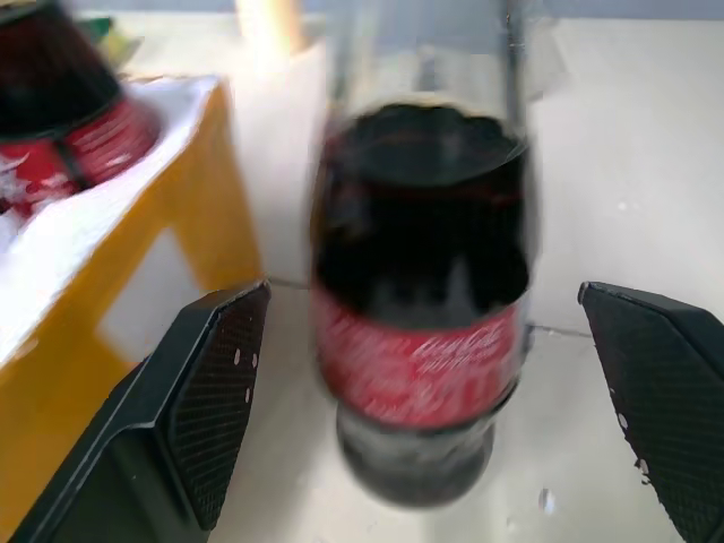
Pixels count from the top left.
please estimate depth for the spot at (558, 472)
I need it in m. Return JSON.
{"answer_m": 0.158}
Going by depth from the camera, is the spot at (517, 511) the nearer one relative to the spot at (406, 385)? Return JSON.
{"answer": false}
i need the depth for the spot at (473, 355)
I need it in m. Return JSON.
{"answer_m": 0.093}
Is the spot at (464, 372) less than 0.23 meters from the camera? Return JSON.
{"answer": true}
How far away does the spot at (644, 425) sit from the point where this was shot? I need it in m. Return JSON.
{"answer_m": 0.078}
Need depth of the spot at (45, 370) from the camera. I need it in m. Return JSON.
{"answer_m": 0.089}
Between the spot at (558, 472) and the spot at (473, 355), how far is it? I need it in m. Return JSON.
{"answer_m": 0.097}
